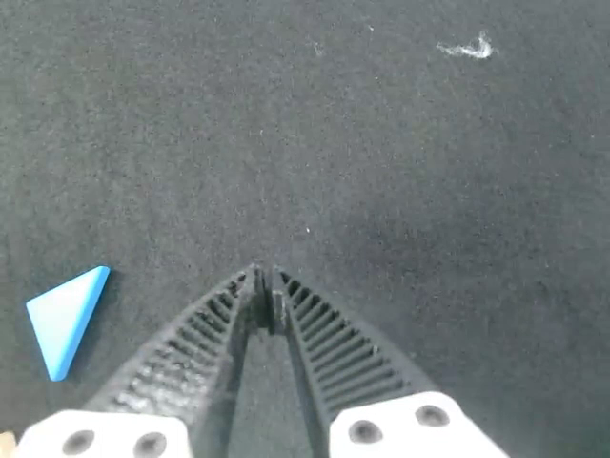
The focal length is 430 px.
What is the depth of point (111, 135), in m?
0.197
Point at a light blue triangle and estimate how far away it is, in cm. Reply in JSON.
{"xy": [68, 321], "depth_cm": 17.3}
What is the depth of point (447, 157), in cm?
18.4
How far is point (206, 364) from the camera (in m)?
0.090
